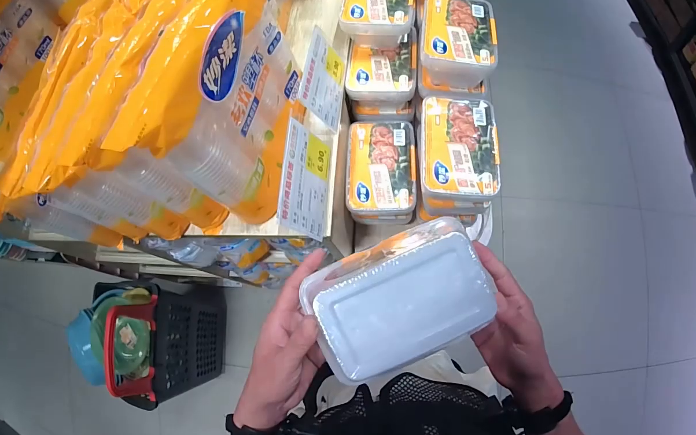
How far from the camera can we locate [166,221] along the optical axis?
0.47 meters

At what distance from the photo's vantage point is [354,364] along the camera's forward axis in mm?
262

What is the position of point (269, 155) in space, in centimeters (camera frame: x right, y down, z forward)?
(-10.6, -8.4, 46.4)

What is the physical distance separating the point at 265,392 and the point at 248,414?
0.04 metres

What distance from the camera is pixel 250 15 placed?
0.36 metres

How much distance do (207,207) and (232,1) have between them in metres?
0.28

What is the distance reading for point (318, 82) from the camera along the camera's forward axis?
49.5 cm

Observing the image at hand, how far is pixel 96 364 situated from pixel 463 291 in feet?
3.35

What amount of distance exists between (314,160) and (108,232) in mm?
387

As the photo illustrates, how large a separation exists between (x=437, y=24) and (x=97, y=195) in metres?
0.54

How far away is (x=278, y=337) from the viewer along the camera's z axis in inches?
12.68

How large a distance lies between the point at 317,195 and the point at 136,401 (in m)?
0.81

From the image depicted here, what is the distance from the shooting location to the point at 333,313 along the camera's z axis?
0.27 metres

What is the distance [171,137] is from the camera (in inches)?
11.75

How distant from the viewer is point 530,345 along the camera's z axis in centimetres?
29.1

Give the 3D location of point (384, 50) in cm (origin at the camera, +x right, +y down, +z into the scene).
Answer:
(5.8, -29.5, 57.7)

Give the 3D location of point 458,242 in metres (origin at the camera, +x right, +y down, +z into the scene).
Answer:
(0.087, 0.019, 0.271)

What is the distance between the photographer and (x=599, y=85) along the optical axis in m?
1.57
